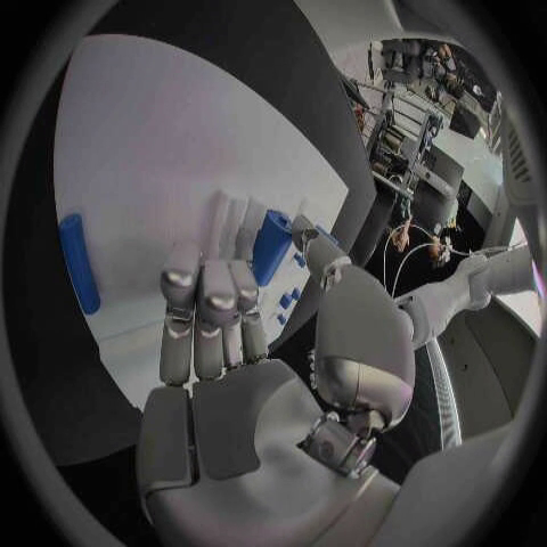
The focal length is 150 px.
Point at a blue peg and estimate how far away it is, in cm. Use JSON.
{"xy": [271, 245], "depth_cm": 14.6}
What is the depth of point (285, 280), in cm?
27.2
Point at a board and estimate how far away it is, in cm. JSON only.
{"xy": [171, 138], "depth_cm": 6.7}
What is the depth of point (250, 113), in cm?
9.0
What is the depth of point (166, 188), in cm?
8.1
